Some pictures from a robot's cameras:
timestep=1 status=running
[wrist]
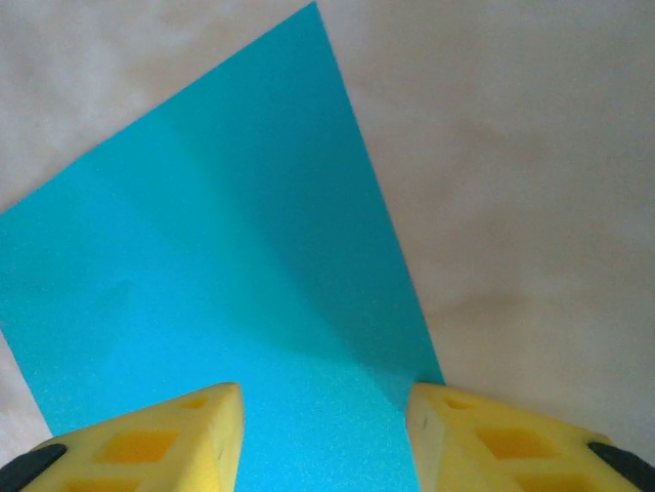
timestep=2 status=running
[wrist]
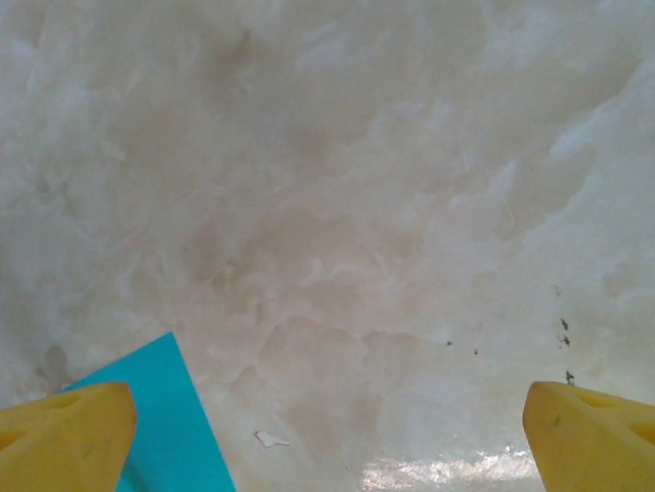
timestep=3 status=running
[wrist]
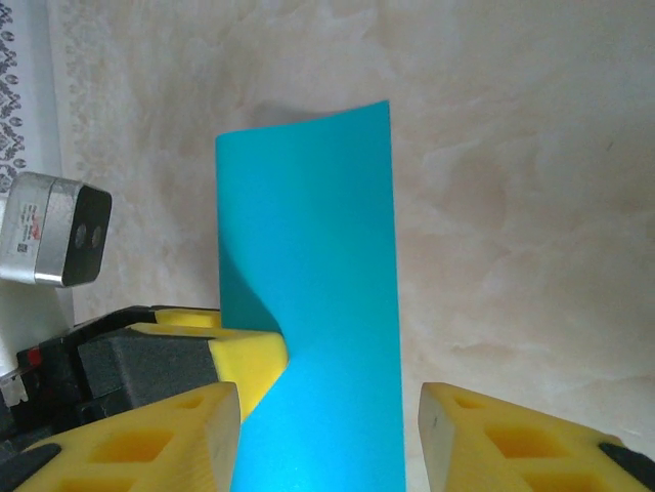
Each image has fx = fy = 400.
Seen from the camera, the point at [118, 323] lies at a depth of 193mm.
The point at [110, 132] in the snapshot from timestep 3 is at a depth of 389mm.
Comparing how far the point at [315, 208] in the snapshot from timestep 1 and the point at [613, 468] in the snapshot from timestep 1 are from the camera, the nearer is the point at [613, 468] in the snapshot from timestep 1.
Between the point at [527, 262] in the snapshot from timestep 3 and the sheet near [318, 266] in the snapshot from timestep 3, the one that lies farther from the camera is the sheet near [318, 266] in the snapshot from timestep 3.
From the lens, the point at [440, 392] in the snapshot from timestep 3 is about 82mm away.
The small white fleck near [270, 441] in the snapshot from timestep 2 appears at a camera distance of 164mm.
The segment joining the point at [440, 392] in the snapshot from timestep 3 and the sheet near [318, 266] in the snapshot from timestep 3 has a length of 95mm.
